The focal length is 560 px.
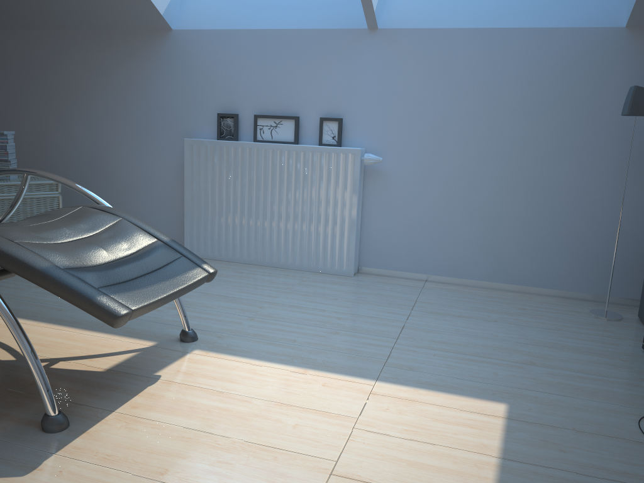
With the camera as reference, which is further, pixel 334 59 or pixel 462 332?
pixel 334 59

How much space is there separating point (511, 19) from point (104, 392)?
9.17 feet

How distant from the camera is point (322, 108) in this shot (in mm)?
3498

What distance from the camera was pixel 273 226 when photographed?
3.60 m

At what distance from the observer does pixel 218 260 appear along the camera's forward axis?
3762mm

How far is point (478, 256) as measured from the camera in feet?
11.1

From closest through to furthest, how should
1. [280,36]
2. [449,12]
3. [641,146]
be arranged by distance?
[641,146] → [449,12] → [280,36]

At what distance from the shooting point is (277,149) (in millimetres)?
3501

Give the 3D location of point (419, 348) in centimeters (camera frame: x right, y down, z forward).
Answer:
(42, 46, 239)

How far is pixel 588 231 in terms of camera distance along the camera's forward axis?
3.17m

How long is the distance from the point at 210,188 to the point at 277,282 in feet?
2.77

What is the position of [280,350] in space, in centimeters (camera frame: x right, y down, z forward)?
(-17, 45, 230)

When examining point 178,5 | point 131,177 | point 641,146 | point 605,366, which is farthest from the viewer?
point 131,177

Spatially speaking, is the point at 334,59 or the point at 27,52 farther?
the point at 27,52

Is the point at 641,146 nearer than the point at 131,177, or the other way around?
the point at 641,146

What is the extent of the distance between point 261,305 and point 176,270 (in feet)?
2.89

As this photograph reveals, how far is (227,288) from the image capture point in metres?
3.12

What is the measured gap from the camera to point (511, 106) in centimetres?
317

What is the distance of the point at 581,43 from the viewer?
3014 millimetres

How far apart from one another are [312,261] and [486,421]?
1909mm

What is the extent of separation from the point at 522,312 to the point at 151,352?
189 centimetres

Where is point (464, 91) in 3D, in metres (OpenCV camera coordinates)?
(0.83, -0.87, 3.23)

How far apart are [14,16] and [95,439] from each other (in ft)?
11.4
